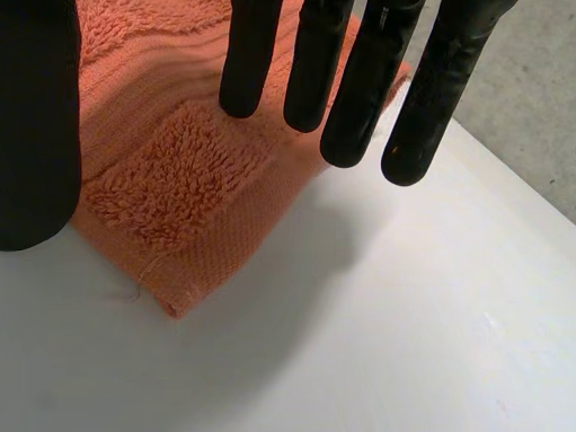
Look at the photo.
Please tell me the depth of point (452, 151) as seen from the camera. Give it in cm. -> I'd say 44.7cm.
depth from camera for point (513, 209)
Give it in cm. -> It's roughly 43.5cm from the lens.
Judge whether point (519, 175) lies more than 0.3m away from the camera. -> Yes.
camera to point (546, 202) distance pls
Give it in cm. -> It's about 48.7cm away.
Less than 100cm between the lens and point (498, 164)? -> Yes.
